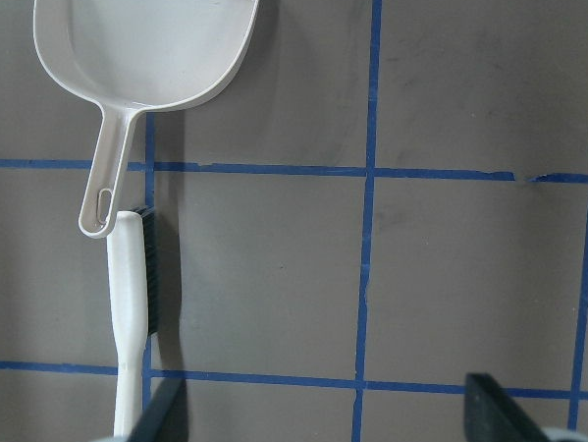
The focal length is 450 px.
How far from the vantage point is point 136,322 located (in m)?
0.467

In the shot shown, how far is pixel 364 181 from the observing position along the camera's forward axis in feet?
1.622

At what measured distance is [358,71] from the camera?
48.5 cm

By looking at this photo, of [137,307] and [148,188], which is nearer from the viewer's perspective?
[137,307]

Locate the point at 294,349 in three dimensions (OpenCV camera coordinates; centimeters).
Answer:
(0.0, 14.5, 51.4)

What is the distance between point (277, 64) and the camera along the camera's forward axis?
49.0 centimetres

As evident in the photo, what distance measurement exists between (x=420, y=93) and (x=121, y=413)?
17.76 inches

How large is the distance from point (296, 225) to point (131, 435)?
0.396 m

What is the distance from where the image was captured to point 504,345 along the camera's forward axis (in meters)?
0.500

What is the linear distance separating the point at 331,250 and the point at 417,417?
0.213 m

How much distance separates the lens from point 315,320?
0.510m

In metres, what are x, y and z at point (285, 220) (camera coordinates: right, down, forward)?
(-0.010, -0.001, 0.503)

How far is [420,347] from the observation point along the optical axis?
1.659ft

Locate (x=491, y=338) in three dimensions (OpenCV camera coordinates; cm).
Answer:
(21.7, 12.9, 50.0)

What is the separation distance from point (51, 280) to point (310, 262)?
301 millimetres

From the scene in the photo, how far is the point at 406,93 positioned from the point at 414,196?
0.363 feet

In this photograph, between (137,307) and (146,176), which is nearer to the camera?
(137,307)

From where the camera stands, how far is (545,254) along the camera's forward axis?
19.27 inches

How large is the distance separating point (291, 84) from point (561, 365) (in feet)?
1.403

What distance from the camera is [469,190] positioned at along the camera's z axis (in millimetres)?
488

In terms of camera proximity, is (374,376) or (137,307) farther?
(374,376)
